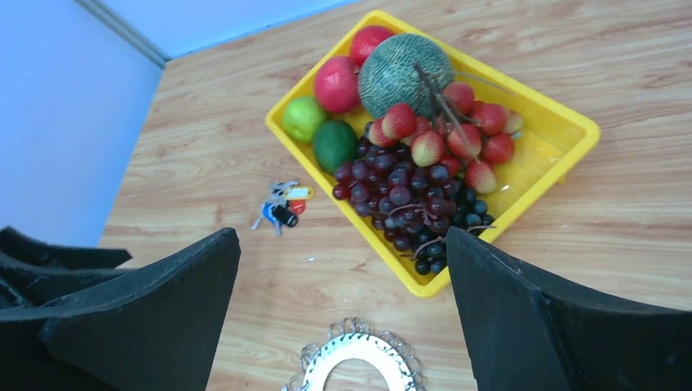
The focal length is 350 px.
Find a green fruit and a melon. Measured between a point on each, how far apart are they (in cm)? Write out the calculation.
Green fruit: pixel (334, 140), depth ~ 47.1 cm
Melon: pixel (388, 76), depth ~ 40.0 cm
Difference in the image plane ~ 8.8 cm
Depth difference = 47.1 - 40.0 = 7.1 cm
Straight-line distance = sqrt(difference in the image plane**2 + depth difference**2) = sqrt(8.8**2 + 7.1**2) = 11.3 cm
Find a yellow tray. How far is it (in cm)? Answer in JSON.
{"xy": [561, 134], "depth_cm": 37.7}
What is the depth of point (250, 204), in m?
0.58
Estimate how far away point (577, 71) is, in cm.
42.9
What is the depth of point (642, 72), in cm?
39.6
